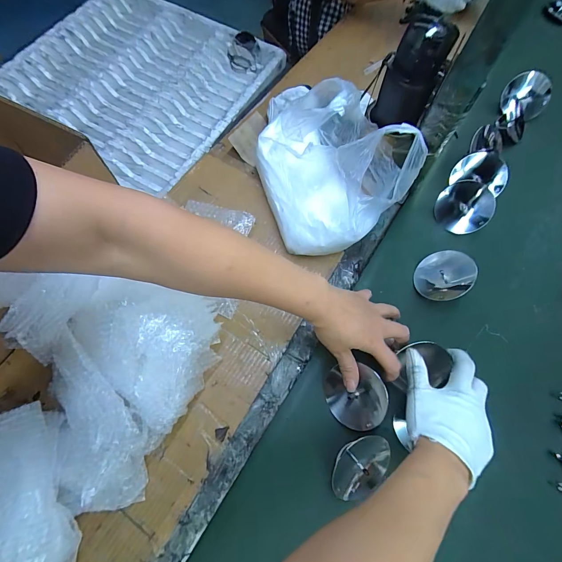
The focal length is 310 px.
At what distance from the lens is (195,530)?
36.6cm

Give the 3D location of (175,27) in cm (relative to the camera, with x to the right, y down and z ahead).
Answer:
(-28.6, -68.8, 83.2)

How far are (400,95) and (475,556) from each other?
1.921ft

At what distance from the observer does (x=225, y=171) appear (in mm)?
564

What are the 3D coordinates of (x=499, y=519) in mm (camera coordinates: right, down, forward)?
(269, 293, 378)

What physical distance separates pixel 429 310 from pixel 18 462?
1.803 ft

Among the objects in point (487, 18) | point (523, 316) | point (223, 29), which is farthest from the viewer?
point (223, 29)

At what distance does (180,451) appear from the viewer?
1.289ft

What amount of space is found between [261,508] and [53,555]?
0.22 metres

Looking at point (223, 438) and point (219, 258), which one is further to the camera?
point (223, 438)

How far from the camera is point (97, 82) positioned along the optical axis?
728mm

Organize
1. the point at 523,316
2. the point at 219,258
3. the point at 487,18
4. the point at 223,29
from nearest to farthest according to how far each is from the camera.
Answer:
the point at 219,258, the point at 487,18, the point at 523,316, the point at 223,29

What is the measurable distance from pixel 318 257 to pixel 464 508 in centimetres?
37.8

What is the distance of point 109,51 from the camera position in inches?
30.79

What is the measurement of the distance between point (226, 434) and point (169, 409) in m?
0.09

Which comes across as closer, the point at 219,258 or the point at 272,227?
the point at 219,258

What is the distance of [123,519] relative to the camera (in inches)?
14.48

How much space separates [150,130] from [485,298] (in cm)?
74.5

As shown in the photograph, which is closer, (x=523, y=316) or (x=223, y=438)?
(x=223, y=438)

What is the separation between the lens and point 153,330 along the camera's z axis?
12.86 inches

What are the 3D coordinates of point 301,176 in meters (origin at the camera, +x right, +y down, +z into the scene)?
(0.031, -0.159, 0.466)

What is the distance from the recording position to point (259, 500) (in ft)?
1.28

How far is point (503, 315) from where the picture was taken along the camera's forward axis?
0.47 meters
